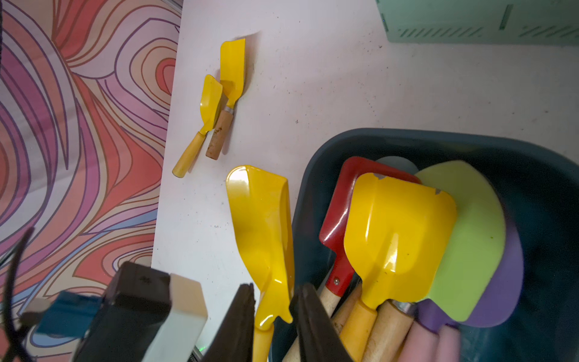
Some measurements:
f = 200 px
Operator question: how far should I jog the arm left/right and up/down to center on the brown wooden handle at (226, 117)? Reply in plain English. To point right at the brown wooden handle at (226, 117), I need to shift 9.6 centimeters to the left and 2.2 centimeters up.
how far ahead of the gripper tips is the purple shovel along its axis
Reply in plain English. Along the tool axis, the purple shovel sits beyond the tool tip by 2.0 centimeters.
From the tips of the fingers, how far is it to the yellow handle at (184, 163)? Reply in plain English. The yellow handle at (184, 163) is located 38.8 centimeters from the end effector's fingertips.
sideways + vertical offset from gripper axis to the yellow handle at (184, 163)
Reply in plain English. The in-plane displacement from the gripper axis to the yellow handle at (184, 163) amounts to 20.1 centimeters to the left and 7.0 centimeters down.
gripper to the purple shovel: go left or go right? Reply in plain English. Relative to my fingers, the purple shovel is on my right.
